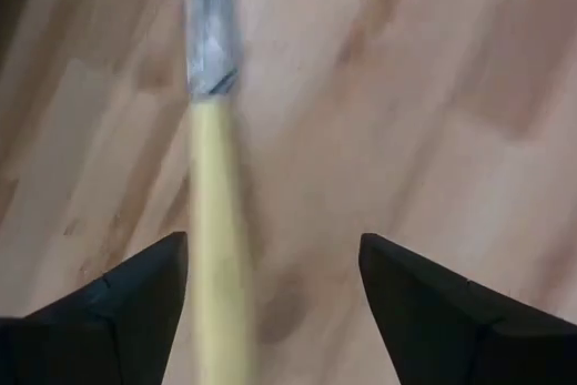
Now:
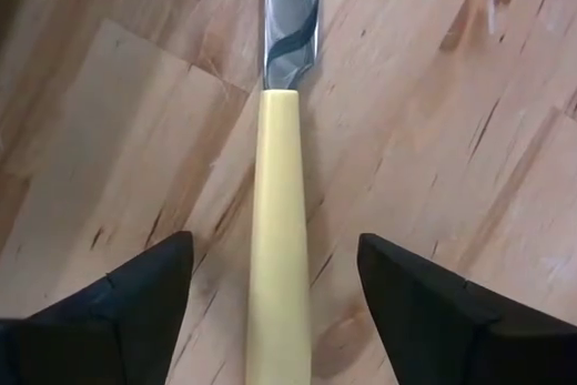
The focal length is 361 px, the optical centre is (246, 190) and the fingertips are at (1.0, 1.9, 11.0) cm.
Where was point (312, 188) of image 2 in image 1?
[244, 178]
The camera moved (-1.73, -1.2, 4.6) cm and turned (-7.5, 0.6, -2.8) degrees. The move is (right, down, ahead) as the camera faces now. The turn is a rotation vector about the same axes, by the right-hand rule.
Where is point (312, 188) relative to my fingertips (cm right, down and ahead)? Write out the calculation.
In image 1: (244, 178)
Lens distortion: small
Without the rotation = (244, 178) rotated by (7.5, -0.6, 2.8) degrees = (242, 130)
Parallax in x = 242 - 312 = -70 px
Pixels from centre = 242 - 246 = -4 px
Depth = (focal length · move right - pixels from centre · move ahead) / parallax = (361 · (-1.73) - (-4) · 4.6) / (-70) = (-624.53 - (-18.4)) / (-70) = -606.13 / (-70) = 8.7 cm
Right of the camera = (x - centre x) · depth / focal length = (312 - 246) · 8.7 / 361 = 1.6 cm
Down from the camera = (y - centre y) · depth / focal length = (188 - 190) · 8.7 / 361 = 0.0 cm
From the fingertips = (right, down, depth) - fingertips = (1.6, 0.0, 8.7) - (1.0, 1.9, 11.0) = (0.6, -1.9, -2.3) cm
Between the fingers? no
